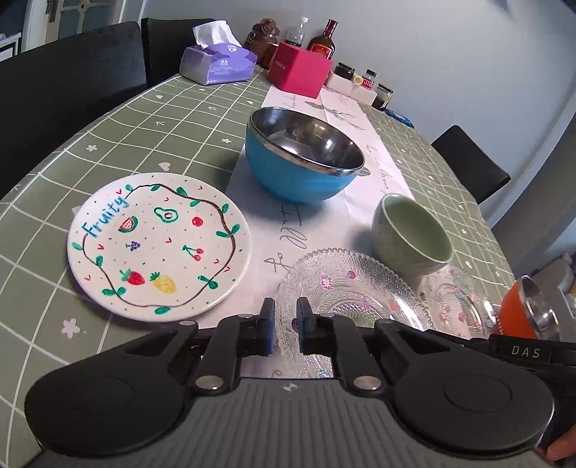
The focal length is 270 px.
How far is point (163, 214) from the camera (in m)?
0.21
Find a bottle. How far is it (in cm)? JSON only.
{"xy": [322, 43], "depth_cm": 77.2}
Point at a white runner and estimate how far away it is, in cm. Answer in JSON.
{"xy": [288, 234], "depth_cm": 25.8}
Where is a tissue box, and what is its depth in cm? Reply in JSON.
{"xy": [216, 65], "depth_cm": 45.2}
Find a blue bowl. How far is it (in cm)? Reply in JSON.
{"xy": [302, 162], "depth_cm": 22.3}
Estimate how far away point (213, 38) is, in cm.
43.6
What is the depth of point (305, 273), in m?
0.19
